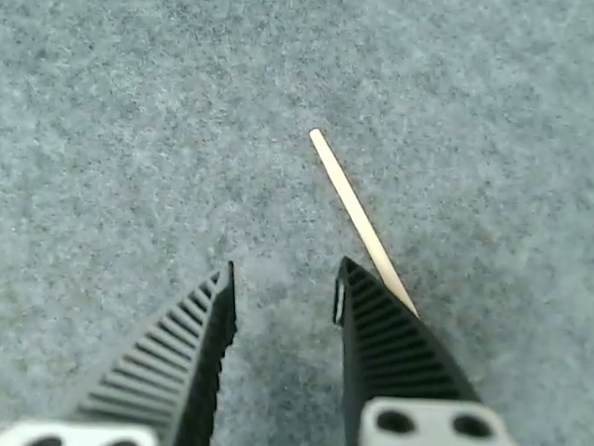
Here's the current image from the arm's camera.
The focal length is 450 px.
Give the depth of pixel (367, 250) relative to the camera.
Answer:
Approximately 16.9 cm.
Could you estimate how far pixel (462, 347) is from the camera?
Answer:
I'd estimate 16.4 cm.
How far is pixel (436, 341) from where the picture was taken?
Answer:
Close to 9.6 cm.
Pixel (361, 27) is less than 8.3 cm from camera, true? Yes or no?
Answer:
No
